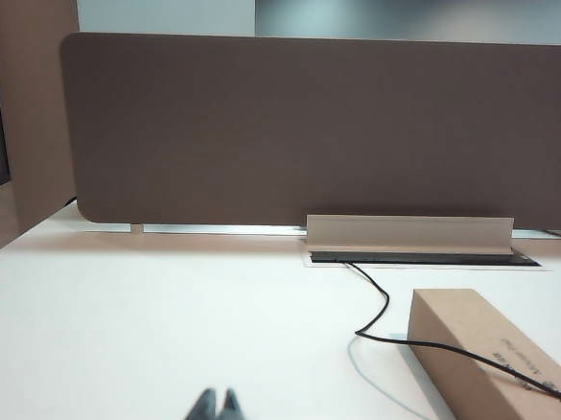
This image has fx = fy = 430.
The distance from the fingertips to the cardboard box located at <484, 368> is 30.7 cm.
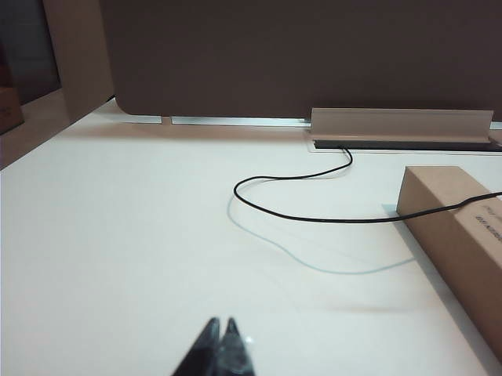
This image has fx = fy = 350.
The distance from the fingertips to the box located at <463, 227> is 29.8 cm.
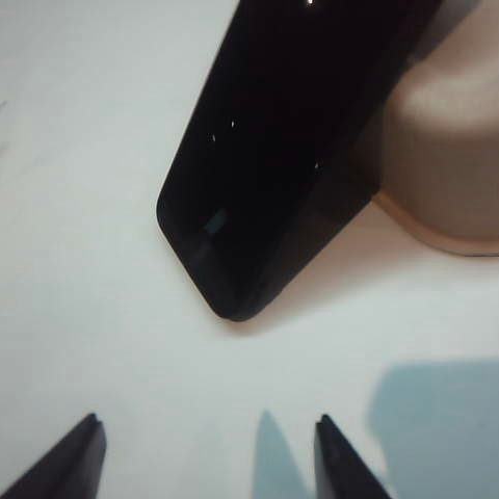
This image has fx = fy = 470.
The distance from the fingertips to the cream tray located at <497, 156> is 11.0 cm.
